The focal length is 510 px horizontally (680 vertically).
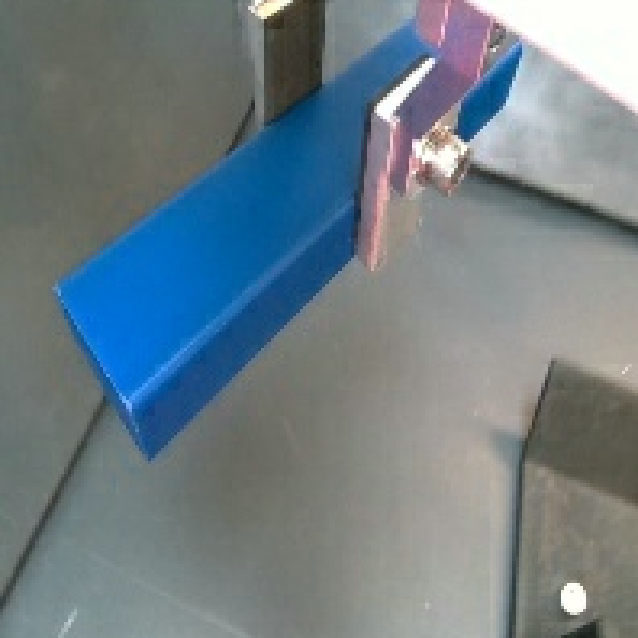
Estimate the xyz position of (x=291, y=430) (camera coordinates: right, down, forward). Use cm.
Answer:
(-1.4, 4.2, 25.9)

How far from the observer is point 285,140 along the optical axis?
15.0 centimetres

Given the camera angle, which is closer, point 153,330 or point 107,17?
point 153,330

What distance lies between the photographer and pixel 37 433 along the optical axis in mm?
223

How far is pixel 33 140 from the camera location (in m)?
0.229

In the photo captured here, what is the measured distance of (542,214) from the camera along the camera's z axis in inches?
13.37

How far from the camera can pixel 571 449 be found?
9.90 inches

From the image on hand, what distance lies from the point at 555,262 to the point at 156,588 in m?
0.269

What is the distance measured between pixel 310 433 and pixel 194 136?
0.508 feet

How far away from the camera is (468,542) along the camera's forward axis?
24.4cm

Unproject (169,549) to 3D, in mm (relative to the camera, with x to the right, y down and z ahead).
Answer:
(-68, 78, 229)

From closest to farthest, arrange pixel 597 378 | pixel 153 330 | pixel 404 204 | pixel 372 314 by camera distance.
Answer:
pixel 153 330, pixel 404 204, pixel 597 378, pixel 372 314

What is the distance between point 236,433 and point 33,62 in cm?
16.7

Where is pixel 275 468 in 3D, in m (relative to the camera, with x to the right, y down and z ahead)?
(-0.022, 0.055, 0.250)

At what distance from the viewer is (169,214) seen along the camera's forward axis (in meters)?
0.133

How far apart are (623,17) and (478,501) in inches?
8.64

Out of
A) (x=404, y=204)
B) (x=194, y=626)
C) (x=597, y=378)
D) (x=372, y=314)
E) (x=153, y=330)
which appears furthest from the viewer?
(x=372, y=314)

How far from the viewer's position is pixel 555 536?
24.2 centimetres

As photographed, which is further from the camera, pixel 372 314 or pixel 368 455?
pixel 372 314

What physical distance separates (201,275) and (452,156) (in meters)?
0.065

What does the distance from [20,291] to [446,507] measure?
21.3 centimetres

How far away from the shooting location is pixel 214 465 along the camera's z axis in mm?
248

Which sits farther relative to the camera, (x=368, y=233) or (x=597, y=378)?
(x=597, y=378)
